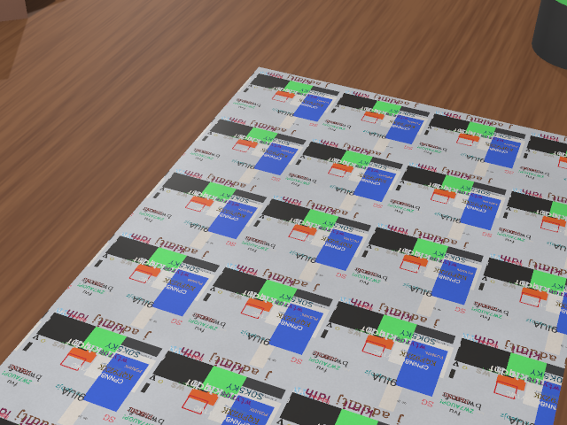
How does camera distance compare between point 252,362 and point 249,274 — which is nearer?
point 252,362

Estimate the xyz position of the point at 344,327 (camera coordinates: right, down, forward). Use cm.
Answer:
(2.6, 4.9, 37.3)

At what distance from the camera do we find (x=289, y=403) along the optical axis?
34.1cm

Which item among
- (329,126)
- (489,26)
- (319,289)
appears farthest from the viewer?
(489,26)

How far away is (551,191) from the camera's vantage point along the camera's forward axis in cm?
44.9

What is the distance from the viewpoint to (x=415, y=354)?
1.187 ft

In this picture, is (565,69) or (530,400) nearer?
(530,400)

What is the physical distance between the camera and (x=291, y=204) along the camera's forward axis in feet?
1.433

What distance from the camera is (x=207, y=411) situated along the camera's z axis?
0.338 meters

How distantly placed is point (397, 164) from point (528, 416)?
16.7 centimetres

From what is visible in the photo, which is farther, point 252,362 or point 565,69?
point 565,69

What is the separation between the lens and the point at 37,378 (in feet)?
1.143

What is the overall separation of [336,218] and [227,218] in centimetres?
5.3

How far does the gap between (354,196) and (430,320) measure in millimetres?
90

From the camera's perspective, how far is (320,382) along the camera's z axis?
0.350 metres

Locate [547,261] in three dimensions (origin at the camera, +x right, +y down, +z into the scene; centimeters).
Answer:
(12.2, 2.3, 40.8)

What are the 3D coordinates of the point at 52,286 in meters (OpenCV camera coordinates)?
(-0.102, 0.033, 0.389)

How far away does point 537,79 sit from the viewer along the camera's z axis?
0.536m

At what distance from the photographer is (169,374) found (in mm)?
351

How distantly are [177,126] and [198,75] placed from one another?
0.182 feet

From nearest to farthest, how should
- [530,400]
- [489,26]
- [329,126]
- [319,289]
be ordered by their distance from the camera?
1. [530,400]
2. [319,289]
3. [329,126]
4. [489,26]

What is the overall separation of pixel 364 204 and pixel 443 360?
0.104m

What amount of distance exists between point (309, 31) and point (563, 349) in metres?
0.293
